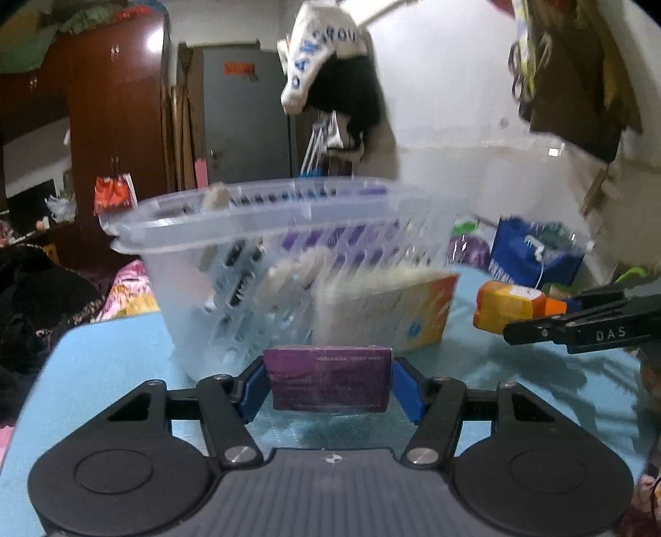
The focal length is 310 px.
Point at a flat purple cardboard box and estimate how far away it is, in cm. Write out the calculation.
Position in the image: (329, 378)
Edges: (268, 379), (391, 380)
Apparent span = √((391 - 268)² + (380 - 379)²) = 123 px
Real span ≈ 5.6 cm
Depth = focal length · real span / apparent span = 310 · 5.6 / 123 = 14.1 cm
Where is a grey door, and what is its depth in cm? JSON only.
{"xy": [244, 120], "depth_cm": 221.9}
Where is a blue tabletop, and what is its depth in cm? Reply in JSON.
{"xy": [103, 372], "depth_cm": 21.6}
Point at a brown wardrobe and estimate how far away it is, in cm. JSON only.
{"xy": [112, 103], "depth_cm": 146.8}
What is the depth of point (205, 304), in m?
0.182
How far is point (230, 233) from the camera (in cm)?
16.0
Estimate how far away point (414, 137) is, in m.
1.091
